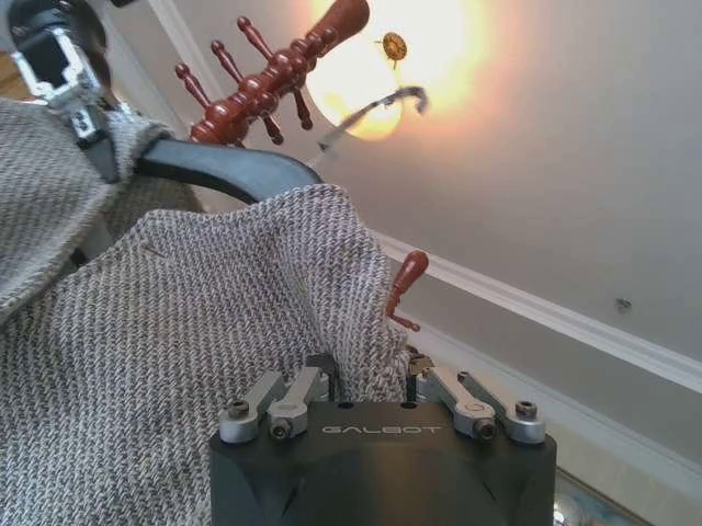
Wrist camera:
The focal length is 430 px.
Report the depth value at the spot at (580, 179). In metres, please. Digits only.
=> 1.98
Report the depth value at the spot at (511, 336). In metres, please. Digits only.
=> 3.24
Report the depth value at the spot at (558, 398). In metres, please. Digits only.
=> 3.43
